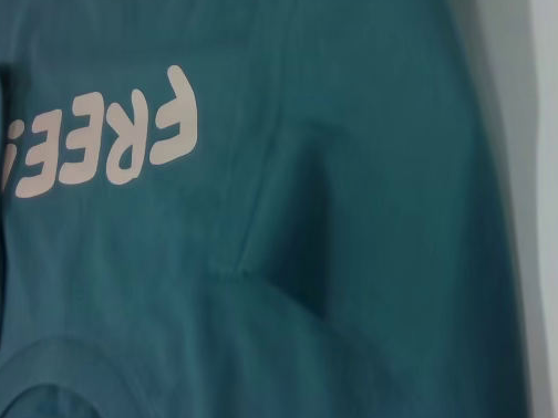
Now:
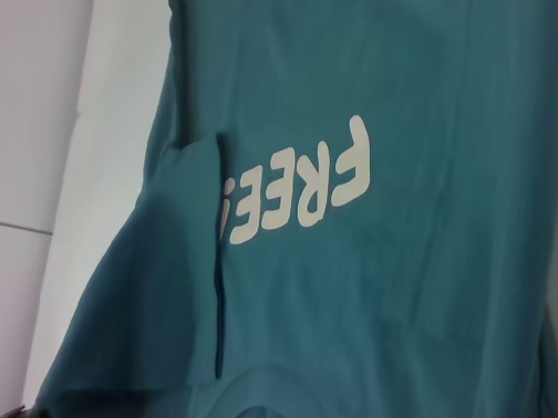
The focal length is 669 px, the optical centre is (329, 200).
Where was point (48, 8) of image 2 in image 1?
out of view
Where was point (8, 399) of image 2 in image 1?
out of view
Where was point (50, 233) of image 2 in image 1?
out of view
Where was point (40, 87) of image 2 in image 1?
out of view
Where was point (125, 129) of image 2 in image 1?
out of view
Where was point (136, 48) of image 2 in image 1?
out of view
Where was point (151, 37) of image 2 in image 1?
out of view
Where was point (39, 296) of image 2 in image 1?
out of view
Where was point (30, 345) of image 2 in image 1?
out of view
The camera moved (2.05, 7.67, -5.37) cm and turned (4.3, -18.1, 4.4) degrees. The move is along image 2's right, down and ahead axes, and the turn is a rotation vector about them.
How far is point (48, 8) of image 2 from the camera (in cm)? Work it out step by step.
Match in image 1: out of view, so can't triangulate
Estimated depth ≈ 101.9 cm
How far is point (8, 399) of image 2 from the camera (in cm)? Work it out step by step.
Match in image 1: out of view, so can't triangulate
Estimated depth ≈ 90.1 cm
